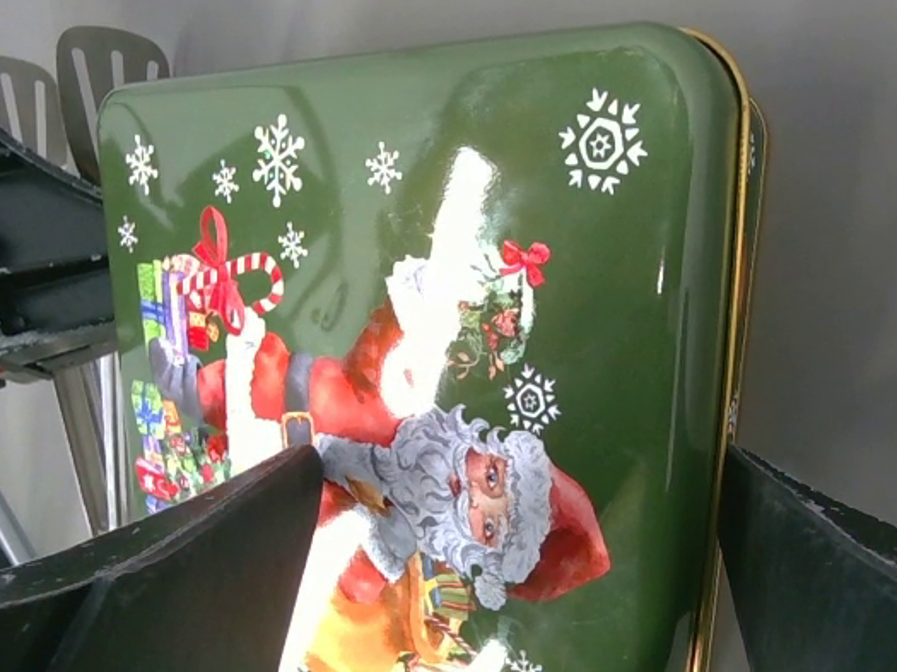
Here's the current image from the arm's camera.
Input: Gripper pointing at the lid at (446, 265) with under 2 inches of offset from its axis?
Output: yes
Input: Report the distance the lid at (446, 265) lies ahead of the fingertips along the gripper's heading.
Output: around 2.4 centimeters
